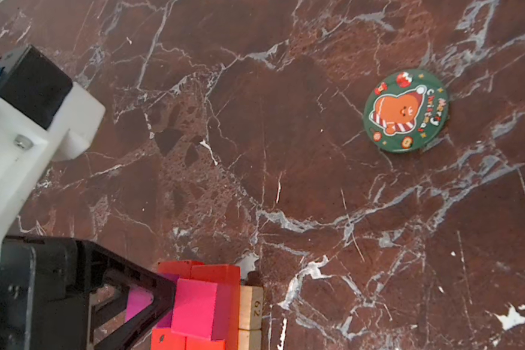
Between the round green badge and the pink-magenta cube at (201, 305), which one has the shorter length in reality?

pink-magenta cube

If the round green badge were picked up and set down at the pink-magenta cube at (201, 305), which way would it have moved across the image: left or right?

left

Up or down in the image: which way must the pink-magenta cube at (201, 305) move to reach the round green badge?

up

